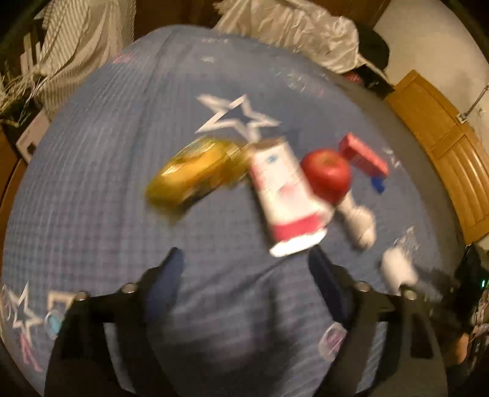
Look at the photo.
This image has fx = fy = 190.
Input: I'm curious how wide the yellow wrapper is.
Output: approximately 1.9 inches
Input: Not the pixel distance, the real one: how far is the carton at pixel (285, 195) from the apple at pixel (327, 174)?
Output: approximately 2.5 inches
Input: Out of the yellow wrapper and the apple, which is closer in?
Output: the yellow wrapper
